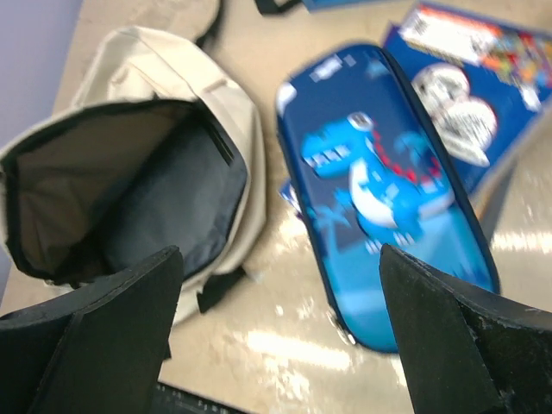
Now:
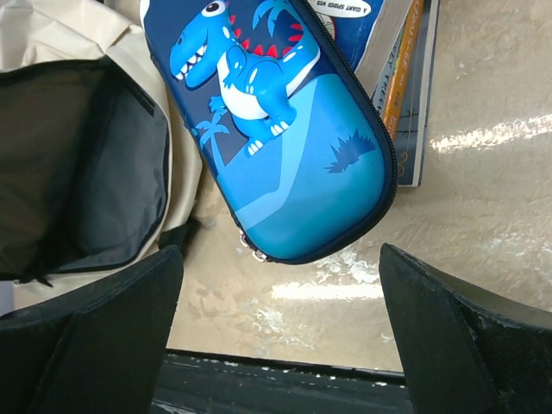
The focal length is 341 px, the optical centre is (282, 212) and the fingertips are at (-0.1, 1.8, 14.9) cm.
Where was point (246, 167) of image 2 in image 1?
[361, 262]
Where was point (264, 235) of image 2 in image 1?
[360, 322]
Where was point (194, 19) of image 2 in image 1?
[340, 123]
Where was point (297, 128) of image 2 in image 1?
[422, 246]
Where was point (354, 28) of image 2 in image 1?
[471, 174]
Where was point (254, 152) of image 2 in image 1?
[373, 251]
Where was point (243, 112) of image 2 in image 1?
[372, 216]
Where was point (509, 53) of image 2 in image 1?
out of view
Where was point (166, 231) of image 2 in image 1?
[215, 275]
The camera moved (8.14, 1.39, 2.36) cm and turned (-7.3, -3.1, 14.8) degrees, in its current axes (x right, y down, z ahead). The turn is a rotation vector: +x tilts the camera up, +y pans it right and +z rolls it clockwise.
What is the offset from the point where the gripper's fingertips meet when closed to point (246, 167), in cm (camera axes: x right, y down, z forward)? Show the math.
Match in image 1: (361, 262)
Lens distortion: small
Corrected for the turn = (361, 262) rotated by (7.3, 3.1, -14.8) degrees = (385, 195)
Disparity in x = 385 - 246 = 139 px
Pixels from centre = 385 - 282 = 103 px
Depth = (focal length × move right - pixels from centre × move ahead) / disparity = (341 × 8.14 - 103 × 2.36) / 139 = (2775.74 - 243.08) / 139 = 2532.66 / 139 = 18.2 cm
Right of the camera = (x - centre x) × depth / focal length = (246 - 282) × 18.2 / 341 = -1.9 cm
Down from the camera = (y - centre y) × depth / focal length = (167 - 212) × 18.2 / 341 = -2.4 cm
Offset = (right, down, depth) - fingertips = (-1.9, -2.4, 18.2) - (-0.1, 1.8, 14.9) = (-1.8, -4.2, 3.3) cm
Between the fingers? no
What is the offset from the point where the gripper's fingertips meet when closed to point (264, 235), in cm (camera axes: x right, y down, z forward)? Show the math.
Match in image 1: (360, 322)
Lens distortion: small
Corrected for the turn = (360, 322) rotated by (7.3, 3.1, -14.8) degrees = (397, 252)
Disparity in x = 397 - 264 = 133 px
Pixels from centre = 397 - 282 = 115 px
Depth = (focal length × move right - pixels from centre × move ahead) / disparity = (341 × 8.14 - 115 × 2.36) / 133 = (2775.74 - 271.4) / 133 = 2504.34 / 133 = 18.8 cm
Right of the camera = (x - centre x) × depth / focal length = (264 - 282) × 18.8 / 341 = -1.0 cm
Down from the camera = (y - centre y) × depth / focal length = (235 - 212) × 18.8 / 341 = 1.3 cm
Offset = (right, down, depth) - fingertips = (-1.0, 1.3, 18.8) - (-0.1, 1.8, 14.9) = (-0.9, -0.5, 3.9) cm
Between the fingers? no
